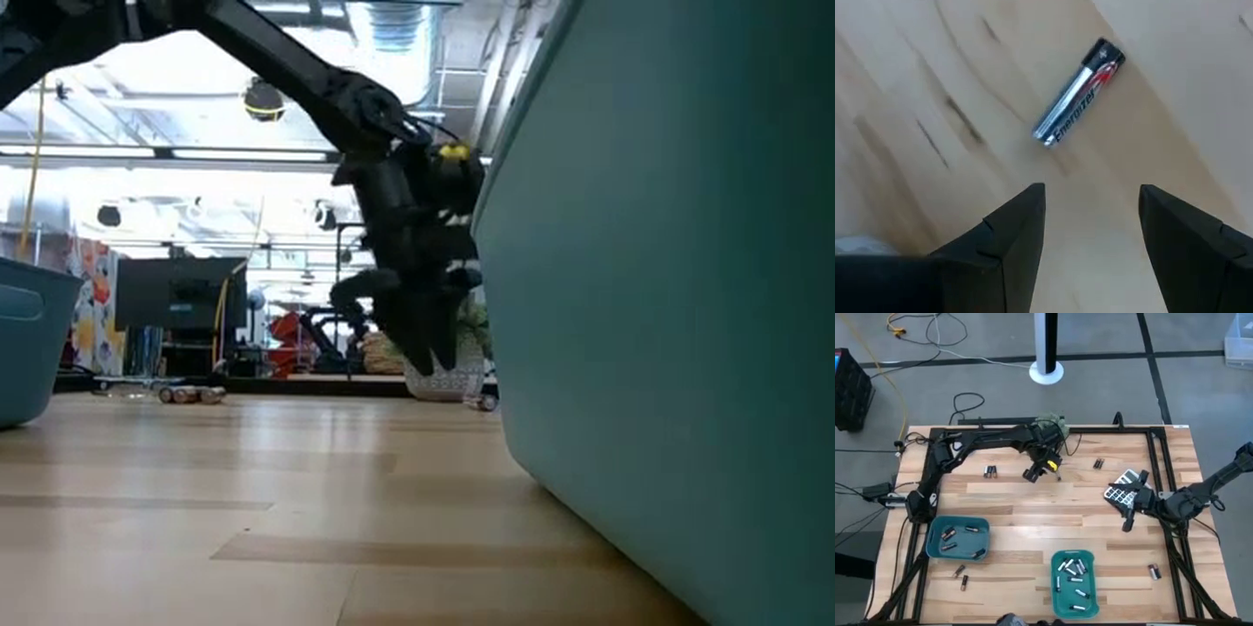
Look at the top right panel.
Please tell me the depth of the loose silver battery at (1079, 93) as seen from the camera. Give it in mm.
Approximately 130 millimetres.
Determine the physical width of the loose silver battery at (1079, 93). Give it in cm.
Approximately 1.3 centimetres.
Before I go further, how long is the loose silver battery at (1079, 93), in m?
Approximately 0.052 metres.
